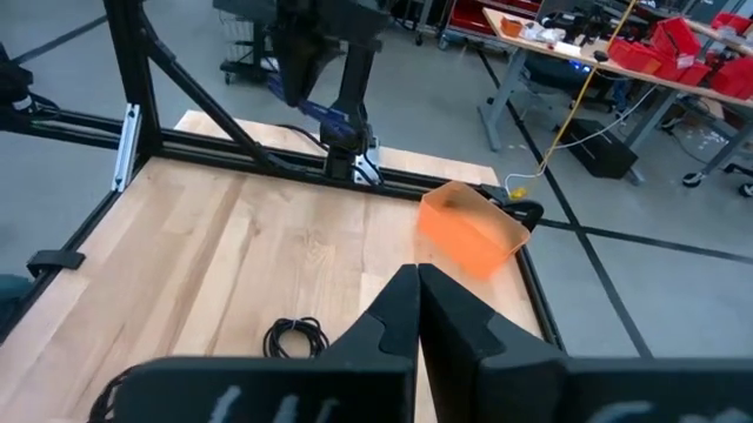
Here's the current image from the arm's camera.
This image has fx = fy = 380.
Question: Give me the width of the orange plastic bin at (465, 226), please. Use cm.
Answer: 18.7

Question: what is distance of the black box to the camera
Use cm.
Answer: 273.8

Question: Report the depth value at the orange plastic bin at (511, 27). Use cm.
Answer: 230.4

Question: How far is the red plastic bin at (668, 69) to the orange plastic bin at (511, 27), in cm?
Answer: 99.8

